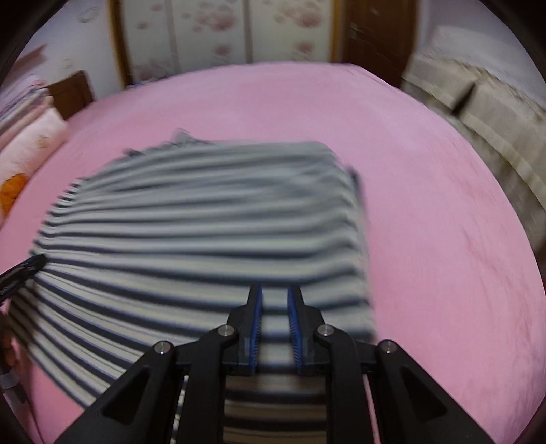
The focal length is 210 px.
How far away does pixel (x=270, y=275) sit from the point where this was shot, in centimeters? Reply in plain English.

From where the picture was taken, pixel (x=270, y=275) is about 14 cm away.

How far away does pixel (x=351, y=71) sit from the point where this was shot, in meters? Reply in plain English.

The camera is separated from pixel (x=351, y=71) by 0.69 m.

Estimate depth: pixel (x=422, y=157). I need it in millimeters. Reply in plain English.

Pixel (x=422, y=157) lies at roughly 238 mm from the camera.

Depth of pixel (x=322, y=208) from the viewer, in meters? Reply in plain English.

Along the camera's viewing axis, pixel (x=322, y=208) is 0.17 m out.

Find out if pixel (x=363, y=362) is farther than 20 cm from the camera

nope

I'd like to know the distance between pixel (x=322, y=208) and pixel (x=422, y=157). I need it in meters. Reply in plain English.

Taking depth into account, pixel (x=322, y=208) and pixel (x=422, y=157) are 0.22 m apart.

